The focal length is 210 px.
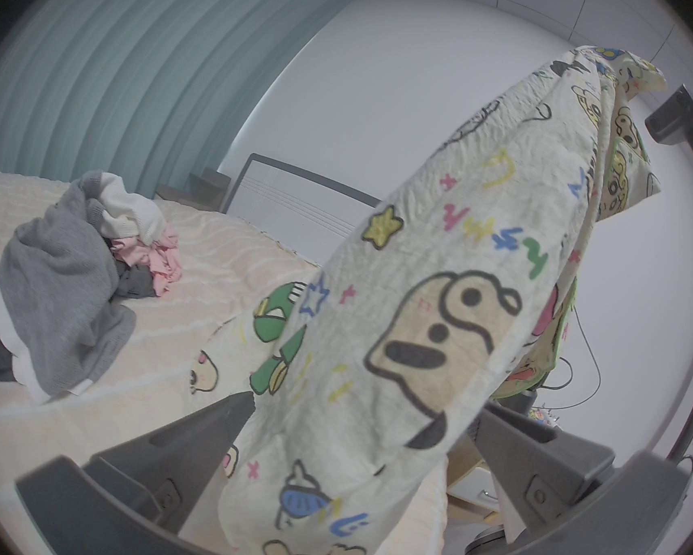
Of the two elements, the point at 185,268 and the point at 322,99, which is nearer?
the point at 185,268

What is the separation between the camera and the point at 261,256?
1.905ft

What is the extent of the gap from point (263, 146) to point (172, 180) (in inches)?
26.21

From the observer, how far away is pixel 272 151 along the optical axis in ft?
3.655

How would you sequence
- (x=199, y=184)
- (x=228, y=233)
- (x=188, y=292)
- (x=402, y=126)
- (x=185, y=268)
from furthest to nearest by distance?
(x=199, y=184) > (x=402, y=126) > (x=228, y=233) > (x=185, y=268) > (x=188, y=292)

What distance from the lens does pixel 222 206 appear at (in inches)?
47.90

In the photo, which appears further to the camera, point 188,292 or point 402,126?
point 402,126

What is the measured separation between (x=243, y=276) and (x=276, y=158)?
2.950ft

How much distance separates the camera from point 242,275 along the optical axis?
1.753ft

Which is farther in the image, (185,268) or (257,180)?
(257,180)

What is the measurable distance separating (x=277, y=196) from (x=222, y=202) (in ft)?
1.563

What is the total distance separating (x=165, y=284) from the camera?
0.323 m

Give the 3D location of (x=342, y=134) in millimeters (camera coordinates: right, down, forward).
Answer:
(-25, -732, 964)

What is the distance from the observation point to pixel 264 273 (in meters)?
0.537

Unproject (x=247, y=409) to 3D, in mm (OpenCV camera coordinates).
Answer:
(-46, 59, 79)

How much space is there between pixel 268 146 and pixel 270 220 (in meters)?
0.511

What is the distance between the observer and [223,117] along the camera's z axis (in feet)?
3.621

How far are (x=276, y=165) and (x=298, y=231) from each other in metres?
0.447

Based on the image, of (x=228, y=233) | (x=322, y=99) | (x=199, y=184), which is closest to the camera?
(x=228, y=233)

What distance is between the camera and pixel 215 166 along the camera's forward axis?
1282mm

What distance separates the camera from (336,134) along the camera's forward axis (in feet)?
3.197

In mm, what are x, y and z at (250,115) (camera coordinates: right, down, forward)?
(-690, -1173, 1222)

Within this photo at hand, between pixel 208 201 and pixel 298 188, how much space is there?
69.4 cm
